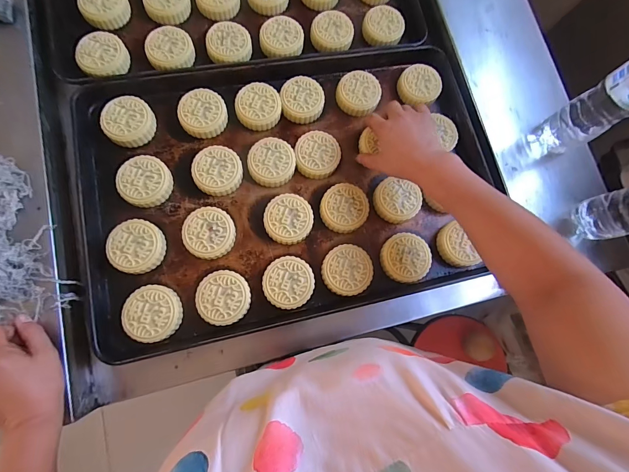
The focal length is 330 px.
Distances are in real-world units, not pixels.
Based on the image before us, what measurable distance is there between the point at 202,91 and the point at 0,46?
298 mm

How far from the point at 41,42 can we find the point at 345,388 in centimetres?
64.8

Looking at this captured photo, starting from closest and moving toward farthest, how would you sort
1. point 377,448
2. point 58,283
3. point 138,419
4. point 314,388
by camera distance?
point 377,448 < point 314,388 < point 58,283 < point 138,419

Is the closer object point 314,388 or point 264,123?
point 314,388

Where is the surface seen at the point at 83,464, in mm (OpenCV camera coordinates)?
(-750, 741, 1074)

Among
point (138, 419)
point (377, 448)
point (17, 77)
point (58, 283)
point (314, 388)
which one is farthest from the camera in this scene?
point (138, 419)

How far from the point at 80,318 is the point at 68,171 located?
0.213 metres

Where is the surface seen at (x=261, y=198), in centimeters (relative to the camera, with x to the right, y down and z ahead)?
(-8.1, -5.8, 50.3)

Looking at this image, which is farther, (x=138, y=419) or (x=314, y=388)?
(x=138, y=419)

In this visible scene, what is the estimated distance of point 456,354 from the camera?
888mm

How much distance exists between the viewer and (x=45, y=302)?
41.0 centimetres

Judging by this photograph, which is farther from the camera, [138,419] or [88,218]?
[138,419]

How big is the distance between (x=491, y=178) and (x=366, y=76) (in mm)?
258

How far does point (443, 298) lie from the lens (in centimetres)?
52.8

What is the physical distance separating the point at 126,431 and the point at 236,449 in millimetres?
1275

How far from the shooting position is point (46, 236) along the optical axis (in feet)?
1.388

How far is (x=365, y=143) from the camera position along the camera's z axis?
517mm

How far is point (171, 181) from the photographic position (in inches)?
19.13

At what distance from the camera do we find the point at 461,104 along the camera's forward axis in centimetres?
54.7

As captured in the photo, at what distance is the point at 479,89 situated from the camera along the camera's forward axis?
0.547 m

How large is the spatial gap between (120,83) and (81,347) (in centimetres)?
37.1

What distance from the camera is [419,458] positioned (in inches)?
7.61

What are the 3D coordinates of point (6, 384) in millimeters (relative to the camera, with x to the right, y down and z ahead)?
(-322, 156, 347)
